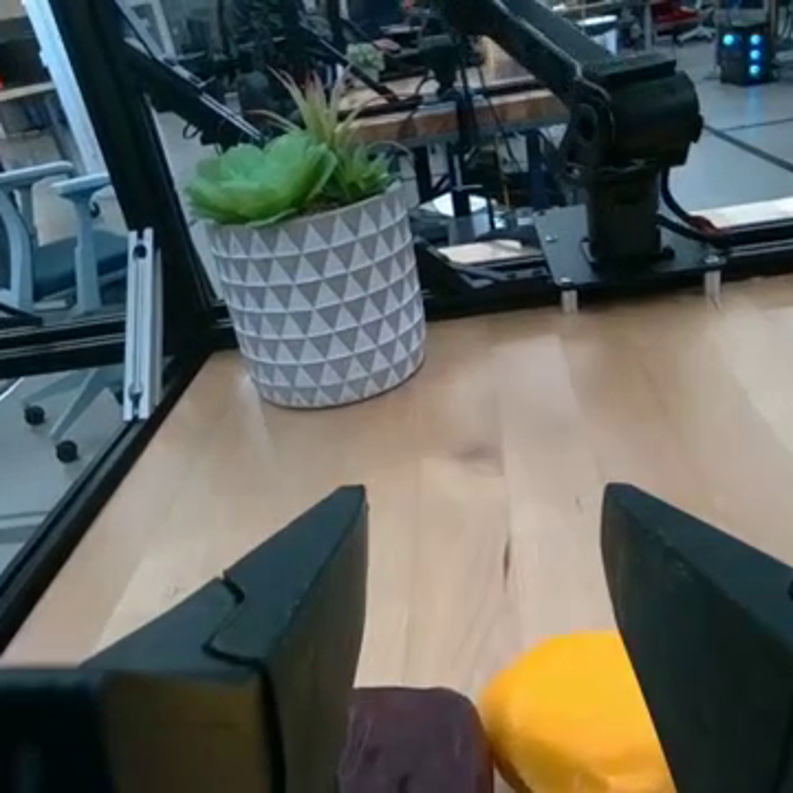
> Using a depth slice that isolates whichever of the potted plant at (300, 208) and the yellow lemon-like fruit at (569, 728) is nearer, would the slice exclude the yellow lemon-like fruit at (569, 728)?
no
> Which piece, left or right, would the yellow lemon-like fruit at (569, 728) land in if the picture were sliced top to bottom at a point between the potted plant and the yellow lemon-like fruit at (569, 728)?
right
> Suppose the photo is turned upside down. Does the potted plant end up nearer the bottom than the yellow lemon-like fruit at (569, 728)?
yes
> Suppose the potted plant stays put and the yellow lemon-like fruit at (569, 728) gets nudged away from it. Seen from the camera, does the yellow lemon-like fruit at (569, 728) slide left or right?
right
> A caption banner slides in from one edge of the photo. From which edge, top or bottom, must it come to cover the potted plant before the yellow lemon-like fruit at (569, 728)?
top
